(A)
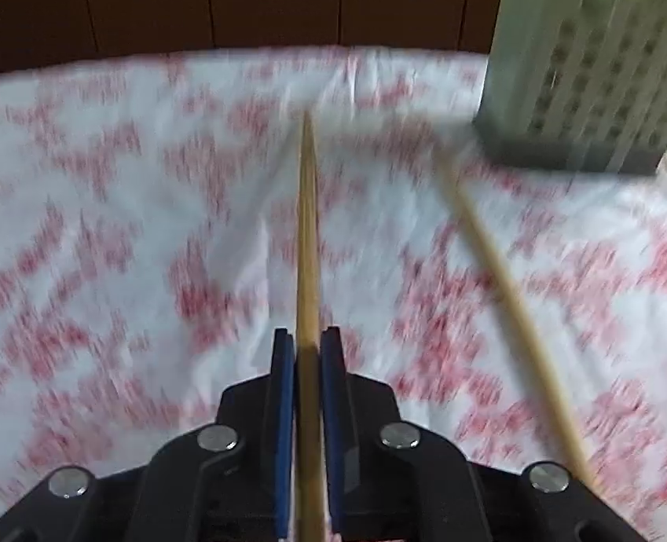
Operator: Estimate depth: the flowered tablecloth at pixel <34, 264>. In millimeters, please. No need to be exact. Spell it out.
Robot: one hundred ninety-seven millimetres
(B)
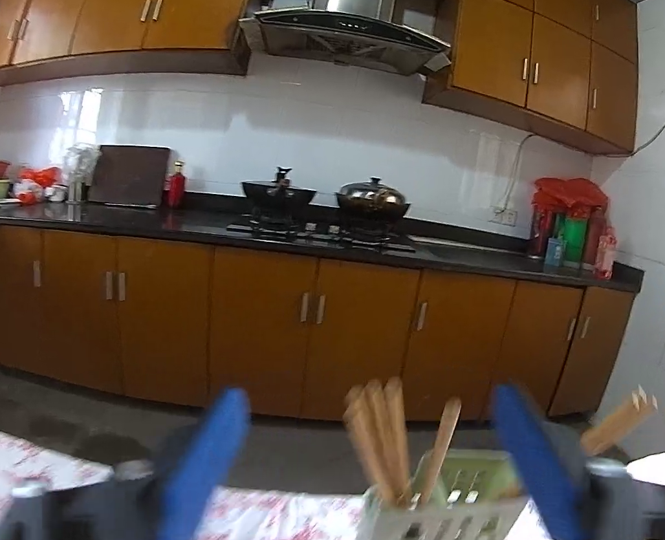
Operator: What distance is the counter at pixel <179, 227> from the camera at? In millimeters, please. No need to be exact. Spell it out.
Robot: one thousand three hundred eighty-five millimetres
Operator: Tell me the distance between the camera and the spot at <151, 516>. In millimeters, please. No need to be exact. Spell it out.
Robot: sixty-five millimetres
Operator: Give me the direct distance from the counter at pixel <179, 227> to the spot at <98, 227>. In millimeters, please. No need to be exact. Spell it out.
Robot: three hundred twenty-seven millimetres
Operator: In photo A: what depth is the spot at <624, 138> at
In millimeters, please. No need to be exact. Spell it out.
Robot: two hundred forty-one millimetres
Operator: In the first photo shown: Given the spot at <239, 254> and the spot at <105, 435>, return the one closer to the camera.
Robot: the spot at <105, 435>
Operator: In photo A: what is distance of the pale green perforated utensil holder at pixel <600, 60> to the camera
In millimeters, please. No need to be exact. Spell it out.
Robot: two hundred one millimetres
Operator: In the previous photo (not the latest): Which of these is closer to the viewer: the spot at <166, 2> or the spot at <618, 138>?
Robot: the spot at <618, 138>
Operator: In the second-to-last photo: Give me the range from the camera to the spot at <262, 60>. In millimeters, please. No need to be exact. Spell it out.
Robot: three hundred thirty-three millimetres
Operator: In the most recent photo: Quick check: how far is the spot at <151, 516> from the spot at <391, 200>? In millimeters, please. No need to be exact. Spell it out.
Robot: one thousand five hundred seventy-seven millimetres
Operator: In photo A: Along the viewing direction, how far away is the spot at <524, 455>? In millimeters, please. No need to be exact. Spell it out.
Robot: one hundred fifty-four millimetres
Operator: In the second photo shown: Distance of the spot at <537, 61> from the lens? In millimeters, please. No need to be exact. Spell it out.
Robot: one thousand four hundred eighty-three millimetres
